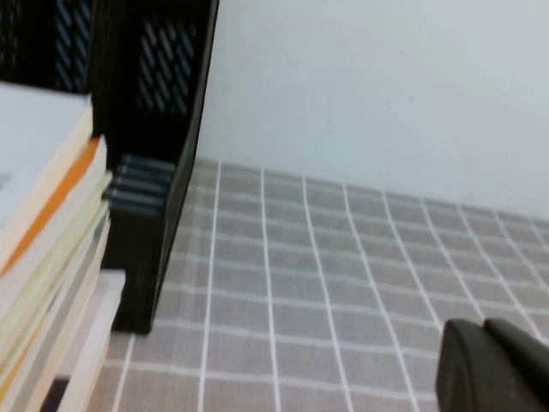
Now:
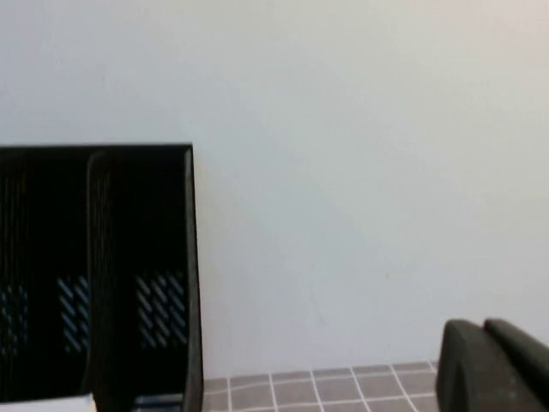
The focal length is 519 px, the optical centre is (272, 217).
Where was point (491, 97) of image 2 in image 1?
out of view
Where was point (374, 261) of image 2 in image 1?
[406, 79]
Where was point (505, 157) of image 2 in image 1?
out of view
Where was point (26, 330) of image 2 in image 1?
[14, 47]
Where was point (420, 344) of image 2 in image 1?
[420, 179]
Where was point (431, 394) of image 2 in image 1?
[417, 226]
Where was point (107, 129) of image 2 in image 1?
out of view
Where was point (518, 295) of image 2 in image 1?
[536, 156]
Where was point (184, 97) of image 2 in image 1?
out of view
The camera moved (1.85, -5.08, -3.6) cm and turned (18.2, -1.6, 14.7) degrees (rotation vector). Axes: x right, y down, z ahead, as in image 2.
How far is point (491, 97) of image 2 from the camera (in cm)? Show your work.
In image 1: out of view, so can't triangulate
Depth ≈ 56.4 cm
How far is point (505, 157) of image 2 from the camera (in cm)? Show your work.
In image 1: out of view, so can't triangulate
Depth ≈ 58.2 cm
